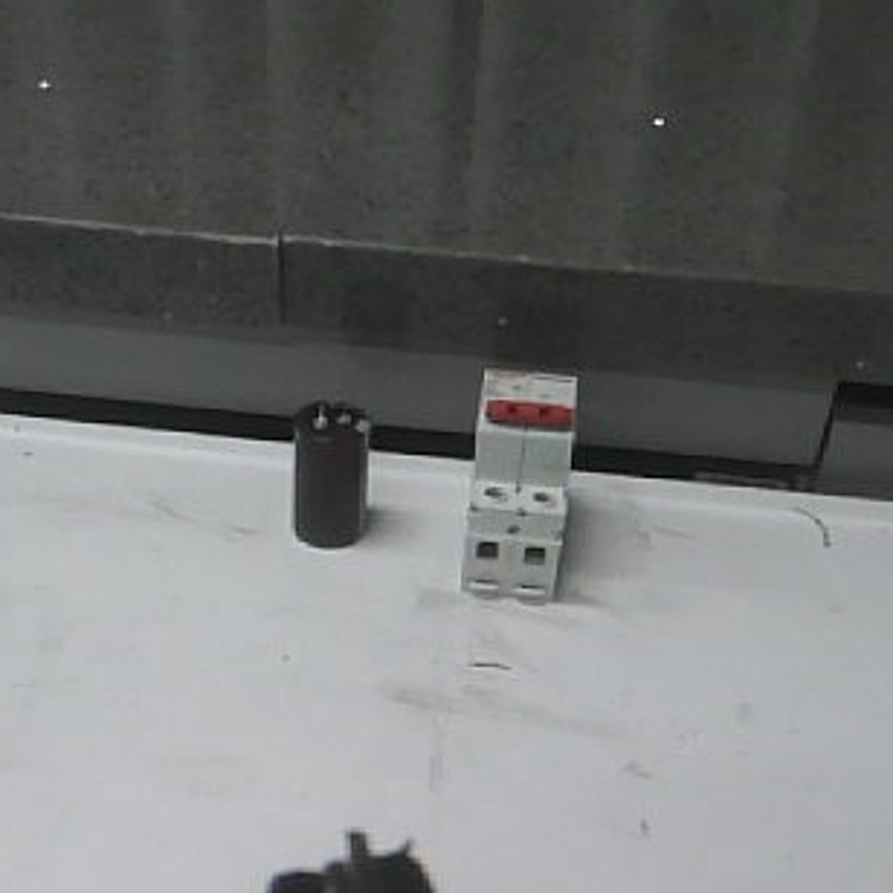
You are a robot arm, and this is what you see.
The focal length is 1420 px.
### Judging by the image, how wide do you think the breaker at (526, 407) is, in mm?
34 mm

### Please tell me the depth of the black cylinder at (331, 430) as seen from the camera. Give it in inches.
21.0 in

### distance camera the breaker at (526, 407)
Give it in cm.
50.9 cm

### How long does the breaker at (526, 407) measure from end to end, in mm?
84 mm

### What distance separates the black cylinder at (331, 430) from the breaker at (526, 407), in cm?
7.4 cm

